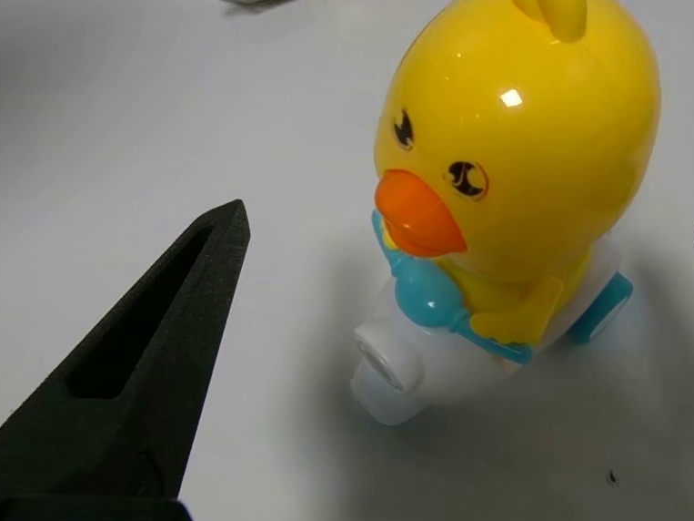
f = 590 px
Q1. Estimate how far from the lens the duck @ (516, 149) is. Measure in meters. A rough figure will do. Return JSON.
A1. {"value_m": 0.09}

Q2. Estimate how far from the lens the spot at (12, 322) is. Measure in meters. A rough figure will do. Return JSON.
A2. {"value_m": 0.22}

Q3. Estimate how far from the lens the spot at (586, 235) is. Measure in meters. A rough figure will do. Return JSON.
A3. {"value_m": 0.10}

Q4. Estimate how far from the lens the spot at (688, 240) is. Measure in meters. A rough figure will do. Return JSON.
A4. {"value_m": 0.21}

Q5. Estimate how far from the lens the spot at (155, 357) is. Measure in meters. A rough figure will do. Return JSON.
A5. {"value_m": 0.09}

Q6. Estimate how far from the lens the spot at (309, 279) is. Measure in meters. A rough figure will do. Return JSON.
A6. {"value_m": 0.22}

